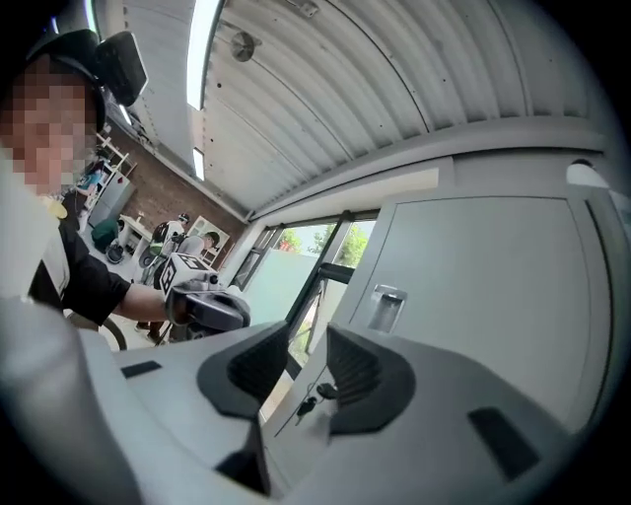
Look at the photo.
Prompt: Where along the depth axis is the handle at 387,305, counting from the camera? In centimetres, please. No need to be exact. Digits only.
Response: 16

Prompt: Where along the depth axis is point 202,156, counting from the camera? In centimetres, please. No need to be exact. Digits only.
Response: 183

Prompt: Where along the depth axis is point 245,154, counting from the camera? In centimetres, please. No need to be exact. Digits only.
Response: 196

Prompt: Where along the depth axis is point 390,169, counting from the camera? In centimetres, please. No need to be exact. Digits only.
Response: 101

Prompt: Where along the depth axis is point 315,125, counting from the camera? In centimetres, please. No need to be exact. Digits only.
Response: 116

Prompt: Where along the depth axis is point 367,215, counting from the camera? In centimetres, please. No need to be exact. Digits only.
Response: 144

